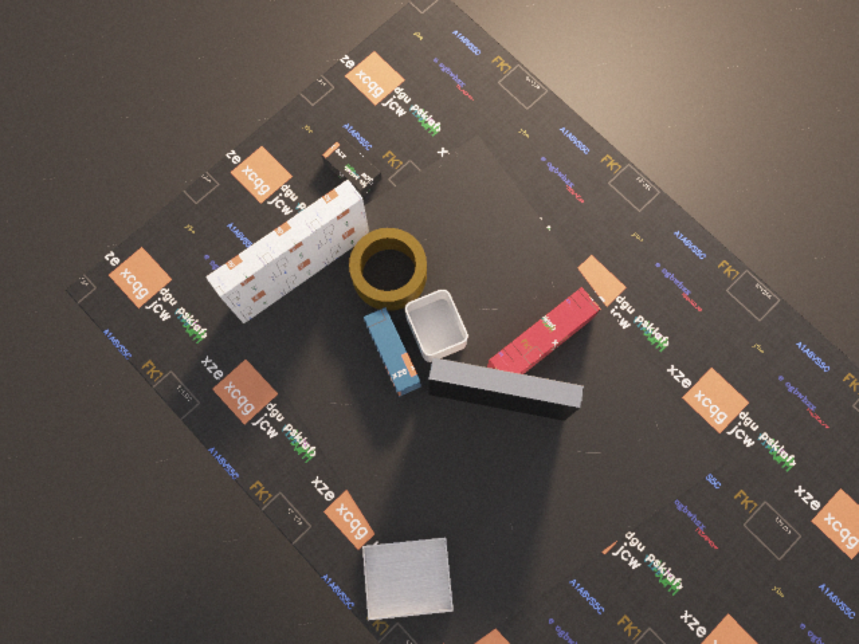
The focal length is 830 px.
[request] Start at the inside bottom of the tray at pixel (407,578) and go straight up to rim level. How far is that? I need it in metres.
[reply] 0.013
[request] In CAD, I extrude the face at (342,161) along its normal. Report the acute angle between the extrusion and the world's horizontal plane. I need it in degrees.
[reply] 89
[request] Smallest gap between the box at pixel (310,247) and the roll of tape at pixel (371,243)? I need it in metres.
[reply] 0.012
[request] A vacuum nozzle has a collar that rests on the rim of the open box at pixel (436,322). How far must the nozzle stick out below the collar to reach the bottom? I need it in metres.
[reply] 0.041
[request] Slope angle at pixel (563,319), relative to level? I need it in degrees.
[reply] 0
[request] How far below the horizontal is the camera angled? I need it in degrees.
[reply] 76
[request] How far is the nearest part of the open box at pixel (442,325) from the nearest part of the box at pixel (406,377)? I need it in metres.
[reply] 0.020
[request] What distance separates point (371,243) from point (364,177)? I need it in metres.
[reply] 0.111
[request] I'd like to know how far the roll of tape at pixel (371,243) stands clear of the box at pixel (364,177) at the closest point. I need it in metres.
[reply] 0.071
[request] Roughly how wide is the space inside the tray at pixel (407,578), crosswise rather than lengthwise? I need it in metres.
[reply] 0.086
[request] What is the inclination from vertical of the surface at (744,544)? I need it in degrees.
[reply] 90
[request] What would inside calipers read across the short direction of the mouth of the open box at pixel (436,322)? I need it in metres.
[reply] 0.060
